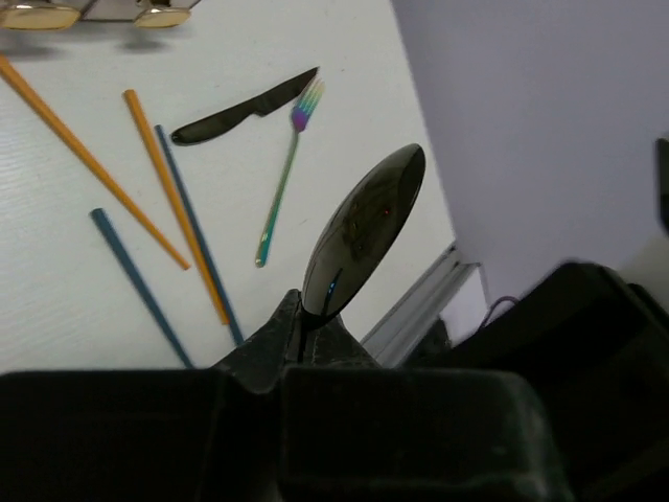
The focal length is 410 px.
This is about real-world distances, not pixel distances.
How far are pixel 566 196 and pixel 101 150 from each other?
2.118 ft

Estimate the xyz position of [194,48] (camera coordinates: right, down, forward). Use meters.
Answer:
(-0.110, -0.172, 0.339)

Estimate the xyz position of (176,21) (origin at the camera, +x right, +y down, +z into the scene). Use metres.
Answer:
(-0.109, -0.169, 0.294)

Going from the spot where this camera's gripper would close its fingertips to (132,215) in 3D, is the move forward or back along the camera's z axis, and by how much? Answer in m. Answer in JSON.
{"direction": "forward", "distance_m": 0.136}

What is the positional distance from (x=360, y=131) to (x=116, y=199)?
0.33m

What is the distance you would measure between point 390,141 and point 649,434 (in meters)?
0.51

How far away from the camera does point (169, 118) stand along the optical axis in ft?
1.03

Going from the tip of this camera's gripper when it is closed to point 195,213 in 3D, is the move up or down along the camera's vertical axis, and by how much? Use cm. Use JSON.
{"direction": "up", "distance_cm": 4.9}

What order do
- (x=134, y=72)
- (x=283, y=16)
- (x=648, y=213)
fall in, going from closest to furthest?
(x=134, y=72) → (x=283, y=16) → (x=648, y=213)

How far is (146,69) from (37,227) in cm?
14.3

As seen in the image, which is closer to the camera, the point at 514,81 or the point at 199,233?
the point at 199,233

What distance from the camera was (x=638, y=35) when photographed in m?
0.53

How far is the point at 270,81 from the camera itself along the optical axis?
1.328 ft

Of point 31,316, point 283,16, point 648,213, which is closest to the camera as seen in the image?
point 31,316

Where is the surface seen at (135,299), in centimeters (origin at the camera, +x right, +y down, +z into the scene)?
(-13.2, 3.1, 28.2)

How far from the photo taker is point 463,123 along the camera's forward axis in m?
0.69

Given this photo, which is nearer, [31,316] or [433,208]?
[31,316]

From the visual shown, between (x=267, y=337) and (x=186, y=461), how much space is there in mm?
66

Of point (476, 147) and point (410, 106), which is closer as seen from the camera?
point (410, 106)

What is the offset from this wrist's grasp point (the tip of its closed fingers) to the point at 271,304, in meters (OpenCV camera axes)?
(-0.046, 0.029, 0.228)

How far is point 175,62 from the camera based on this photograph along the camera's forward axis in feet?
1.06

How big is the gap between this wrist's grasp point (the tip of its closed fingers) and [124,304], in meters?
0.18

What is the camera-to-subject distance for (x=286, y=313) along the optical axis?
0.385 feet

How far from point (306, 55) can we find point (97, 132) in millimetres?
261

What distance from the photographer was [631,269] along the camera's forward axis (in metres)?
0.63

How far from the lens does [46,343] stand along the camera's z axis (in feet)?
0.78

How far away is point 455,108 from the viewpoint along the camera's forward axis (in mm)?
685
